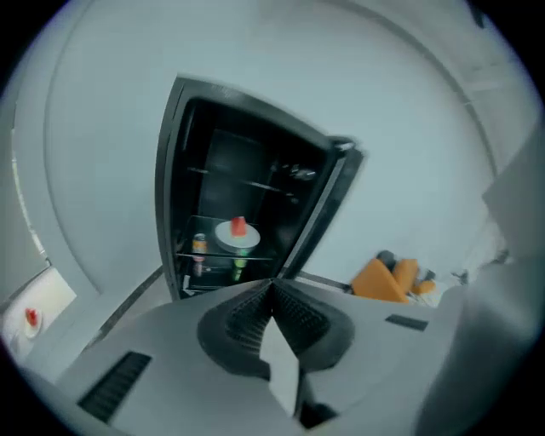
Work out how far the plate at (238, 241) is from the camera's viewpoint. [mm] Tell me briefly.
It's about 429 millimetres away.
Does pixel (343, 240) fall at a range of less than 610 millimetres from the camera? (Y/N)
N
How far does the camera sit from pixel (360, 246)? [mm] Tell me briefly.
1075 millimetres, roughly.
